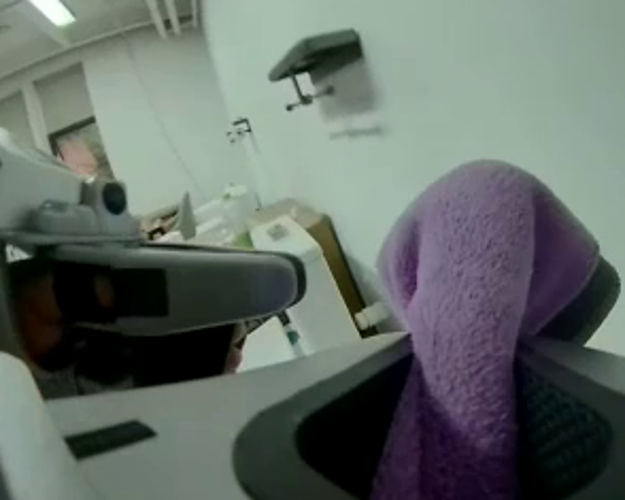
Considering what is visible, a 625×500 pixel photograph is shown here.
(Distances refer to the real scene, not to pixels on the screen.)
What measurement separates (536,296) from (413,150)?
1.286 feet

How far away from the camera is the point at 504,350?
81mm

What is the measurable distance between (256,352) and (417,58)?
848 millimetres

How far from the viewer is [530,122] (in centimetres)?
22.9

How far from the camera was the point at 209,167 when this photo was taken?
154.69 inches

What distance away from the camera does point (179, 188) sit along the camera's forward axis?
12.951ft

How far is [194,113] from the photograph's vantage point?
146.12 inches

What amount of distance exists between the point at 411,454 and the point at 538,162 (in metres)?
0.272

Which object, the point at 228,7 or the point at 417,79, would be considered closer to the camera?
the point at 417,79

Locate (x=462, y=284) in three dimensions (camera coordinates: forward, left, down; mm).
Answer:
(87, -41, 11)

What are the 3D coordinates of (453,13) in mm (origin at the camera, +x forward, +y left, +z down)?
(251, -125, -240)

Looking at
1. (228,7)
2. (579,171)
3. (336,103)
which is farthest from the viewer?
(228,7)

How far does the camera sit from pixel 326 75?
2.043ft

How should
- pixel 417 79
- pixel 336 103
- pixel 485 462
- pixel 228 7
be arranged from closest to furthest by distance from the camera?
1. pixel 485 462
2. pixel 417 79
3. pixel 336 103
4. pixel 228 7

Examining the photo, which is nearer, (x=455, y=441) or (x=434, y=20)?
(x=455, y=441)

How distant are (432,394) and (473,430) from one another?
0.60 inches

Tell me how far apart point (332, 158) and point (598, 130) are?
2.189ft

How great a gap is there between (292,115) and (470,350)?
102.7 cm

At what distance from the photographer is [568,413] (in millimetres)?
60

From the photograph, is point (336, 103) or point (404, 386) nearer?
point (404, 386)

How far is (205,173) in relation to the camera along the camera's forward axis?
12.942 feet

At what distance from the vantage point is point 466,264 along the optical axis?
8.7 centimetres

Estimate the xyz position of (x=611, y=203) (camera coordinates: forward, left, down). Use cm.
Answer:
(18.5, -23.8, -2.8)
